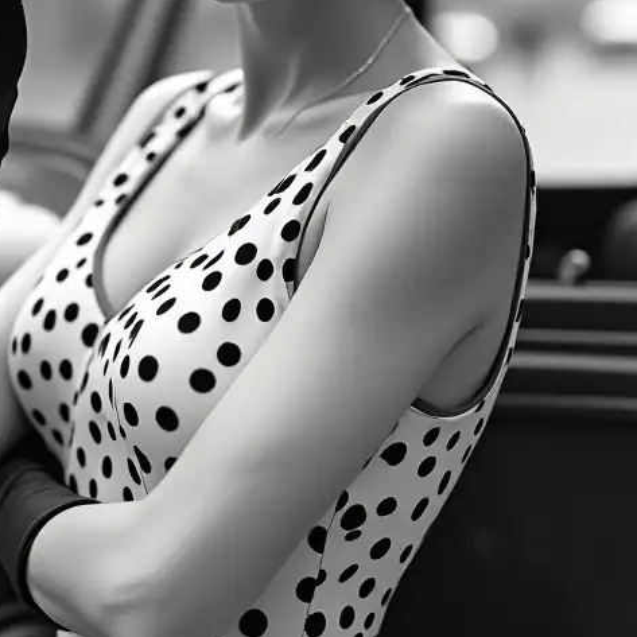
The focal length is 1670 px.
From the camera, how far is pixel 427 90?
4.57 feet

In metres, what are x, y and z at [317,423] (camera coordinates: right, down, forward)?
(0.00, 0.08, 1.30)

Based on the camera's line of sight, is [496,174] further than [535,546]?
No

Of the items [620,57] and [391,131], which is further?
[620,57]

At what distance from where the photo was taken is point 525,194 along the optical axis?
4.61 ft

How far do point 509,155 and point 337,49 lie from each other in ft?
0.82

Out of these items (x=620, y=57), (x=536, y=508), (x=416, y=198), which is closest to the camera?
(x=416, y=198)

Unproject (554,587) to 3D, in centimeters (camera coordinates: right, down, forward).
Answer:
(28, 32, 204)

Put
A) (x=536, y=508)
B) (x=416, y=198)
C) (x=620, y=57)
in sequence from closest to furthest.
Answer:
(x=416, y=198), (x=536, y=508), (x=620, y=57)

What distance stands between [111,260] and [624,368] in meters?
0.72

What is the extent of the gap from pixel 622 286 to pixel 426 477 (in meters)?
0.72

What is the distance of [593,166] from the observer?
824 cm

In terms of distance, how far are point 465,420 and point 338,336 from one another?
20 centimetres

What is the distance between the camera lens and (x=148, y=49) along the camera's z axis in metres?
2.38

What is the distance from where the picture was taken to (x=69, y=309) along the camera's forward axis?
159 centimetres

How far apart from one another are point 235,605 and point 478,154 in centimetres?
41

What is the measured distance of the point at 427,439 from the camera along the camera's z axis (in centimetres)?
145

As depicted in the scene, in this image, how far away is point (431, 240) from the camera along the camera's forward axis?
1.33m

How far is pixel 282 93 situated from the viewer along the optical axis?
1.60m

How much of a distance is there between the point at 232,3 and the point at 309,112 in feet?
0.44

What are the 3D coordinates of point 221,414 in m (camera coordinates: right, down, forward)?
(-0.08, 0.07, 1.32)

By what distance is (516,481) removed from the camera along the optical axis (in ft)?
6.68
